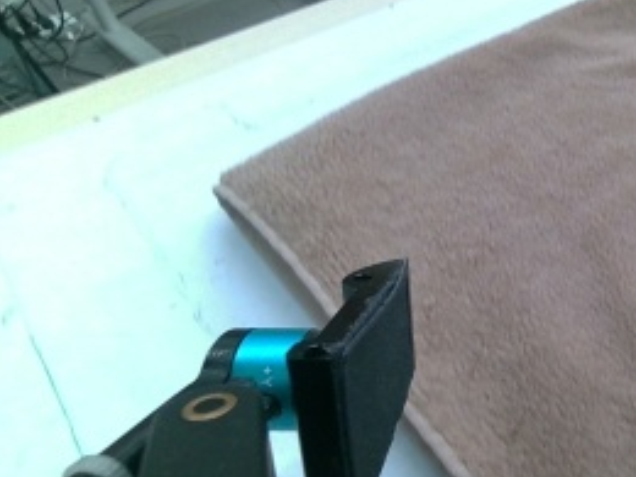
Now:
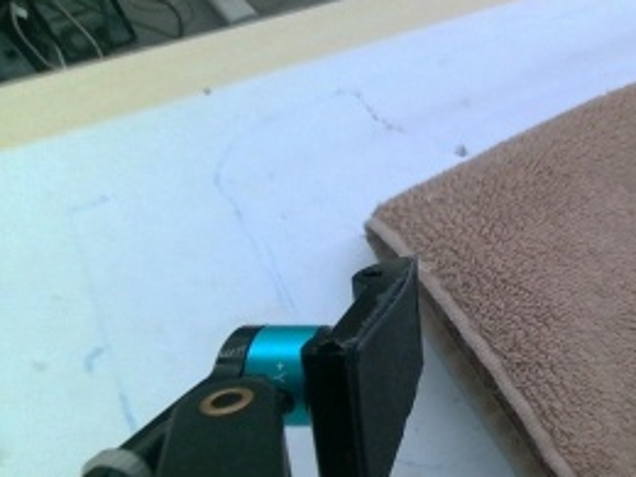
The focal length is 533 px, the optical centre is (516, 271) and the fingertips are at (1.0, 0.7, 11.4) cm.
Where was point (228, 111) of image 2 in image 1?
[114, 131]
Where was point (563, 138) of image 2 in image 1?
[363, 108]
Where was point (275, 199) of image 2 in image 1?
[153, 189]
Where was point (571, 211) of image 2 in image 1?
[367, 159]
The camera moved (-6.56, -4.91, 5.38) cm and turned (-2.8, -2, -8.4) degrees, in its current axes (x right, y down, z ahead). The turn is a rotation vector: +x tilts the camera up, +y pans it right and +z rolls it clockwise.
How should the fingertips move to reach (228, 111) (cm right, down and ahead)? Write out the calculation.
In image 1: (114, 131)
Lens distortion: small
Corrected for the turn = (114, 131) rotated by (2.8, 2, 8.4) degrees = (162, 51)
Shift in x = 162 − 228 = -66 px
Pixels from centre = 162 − 516 = -354 px
Depth = (focal length × move right − pixels from centre × move ahead) / shift = (533 × (-6.56) − (-354) × 5.38) / (-66) = (-3496.48 − (-1904.52)) / (-66) = -1591.96 / (-66) = 24.1 cm
Right of the camera ≈ -13.1 cm
Down from the camera ≈ -7.4 cm
From the fingertips = (right, down, depth) − fingertips = (-13.1, -7.4, 24.1) − (1.0, 0.7, 11.4) = (-14.1, -8.1, 12.7) cm
Between the fingers? no
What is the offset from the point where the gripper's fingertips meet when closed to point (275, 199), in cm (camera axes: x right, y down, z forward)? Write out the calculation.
In image 1: (153, 189)
Lens distortion: small
Corrected for the turn = (153, 189) rotated by (2.8, 2, 8.4) degrees = (193, 114)
Shift in y = 114 − 199 = -85 px
Pixels from centre = 114 − 271 = -157 px
Depth = (focal length × move down − pixels from centre × move ahead) / shift = (533 × (-4.91) − (-157) × 5.38) / (-85) = (-2617.03 − (-844.66)) / (-85) = -1772.37 / (-85) = 20.9 cm
Right of the camera = (x − centre x) × depth / focal length = (275 − 516) × 20.9 / 533 = -9.5 cm
Down from the camera = (y − centre y) × depth / focal length = (199 − 271) × 20.9 / 533 = -2.8 cm
From the fingertips = (right, down, depth) − fingertips = (-9.5, -2.8, 20.9) − (1.0, 0.7, 11.4) = (-10.5, -3.5, 9.5) cm
Between the fingers? no
